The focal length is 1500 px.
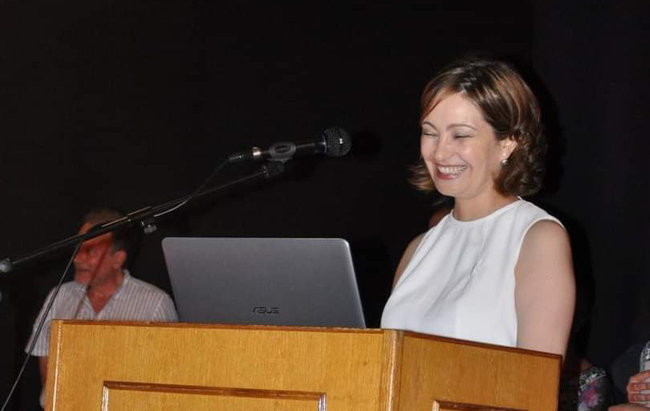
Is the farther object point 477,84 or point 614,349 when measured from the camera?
point 614,349

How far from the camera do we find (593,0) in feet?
19.5

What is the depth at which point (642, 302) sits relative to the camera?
5.44 m

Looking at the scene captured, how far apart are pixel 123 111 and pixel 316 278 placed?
13.7 feet

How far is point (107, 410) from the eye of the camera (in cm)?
223

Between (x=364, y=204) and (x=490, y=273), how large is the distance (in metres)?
4.34

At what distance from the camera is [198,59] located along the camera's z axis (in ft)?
23.1

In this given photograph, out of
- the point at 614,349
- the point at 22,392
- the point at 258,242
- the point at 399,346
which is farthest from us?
the point at 22,392

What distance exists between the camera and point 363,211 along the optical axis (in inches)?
291

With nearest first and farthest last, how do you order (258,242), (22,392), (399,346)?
(399,346) < (258,242) < (22,392)

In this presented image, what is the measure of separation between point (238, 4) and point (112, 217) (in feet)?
3.92

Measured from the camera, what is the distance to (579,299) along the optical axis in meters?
5.54

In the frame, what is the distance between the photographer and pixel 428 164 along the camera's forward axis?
3233 mm

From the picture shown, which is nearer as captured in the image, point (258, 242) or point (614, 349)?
point (258, 242)

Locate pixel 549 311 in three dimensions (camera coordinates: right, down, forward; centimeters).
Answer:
(41, 19, 277)

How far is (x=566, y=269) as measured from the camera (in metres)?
2.86

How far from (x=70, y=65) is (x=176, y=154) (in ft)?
2.27

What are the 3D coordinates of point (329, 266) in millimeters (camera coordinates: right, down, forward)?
(8, 114, 2804)

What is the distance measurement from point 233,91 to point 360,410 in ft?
17.3

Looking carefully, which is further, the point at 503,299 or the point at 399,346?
the point at 503,299

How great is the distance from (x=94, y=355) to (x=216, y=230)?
16.0 ft

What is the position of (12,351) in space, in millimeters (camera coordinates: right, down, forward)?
(-1390, 648, 6690)

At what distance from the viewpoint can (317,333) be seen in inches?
79.2
